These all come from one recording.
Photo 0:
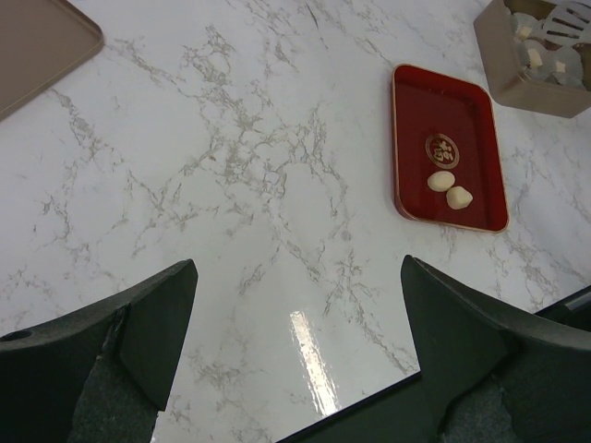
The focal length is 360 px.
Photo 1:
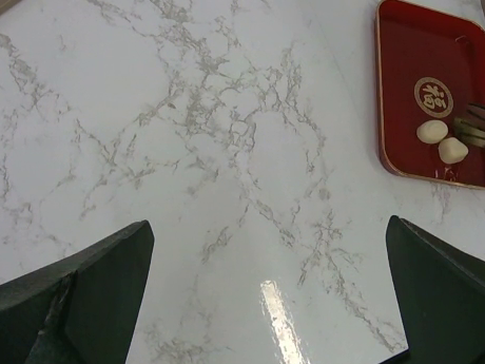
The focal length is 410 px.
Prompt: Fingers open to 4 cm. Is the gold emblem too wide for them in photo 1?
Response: Yes

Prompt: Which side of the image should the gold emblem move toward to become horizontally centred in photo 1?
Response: Left

